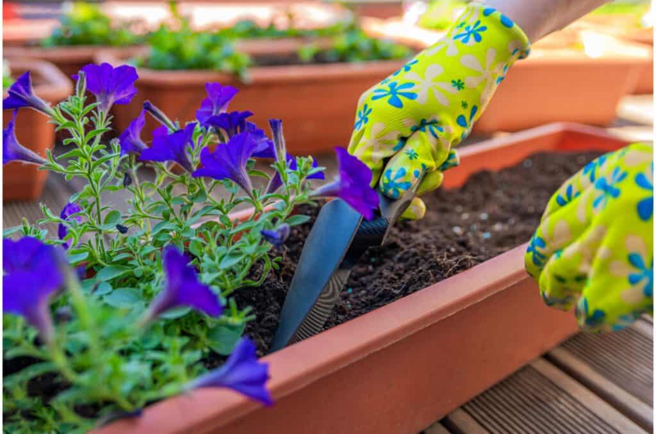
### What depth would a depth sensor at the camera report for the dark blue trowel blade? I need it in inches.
27

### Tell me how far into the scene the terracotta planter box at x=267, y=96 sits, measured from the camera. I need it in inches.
54

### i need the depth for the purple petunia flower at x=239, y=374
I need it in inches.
23

